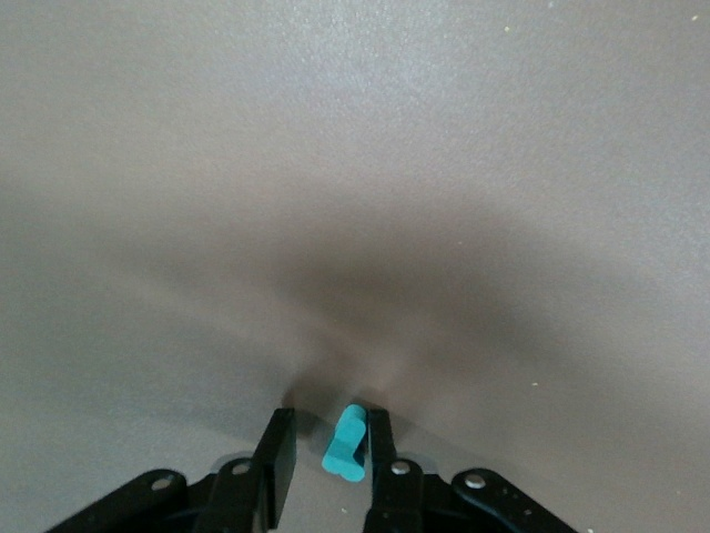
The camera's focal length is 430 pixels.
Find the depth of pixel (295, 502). 16.9 cm
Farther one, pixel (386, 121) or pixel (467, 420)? Pixel (467, 420)
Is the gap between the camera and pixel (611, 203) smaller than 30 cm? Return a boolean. True
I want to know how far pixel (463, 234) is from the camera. 13.5 cm
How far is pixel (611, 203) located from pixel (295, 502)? 15.6 cm
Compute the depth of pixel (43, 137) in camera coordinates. 13.4 cm
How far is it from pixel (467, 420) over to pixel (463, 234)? 6.8 cm
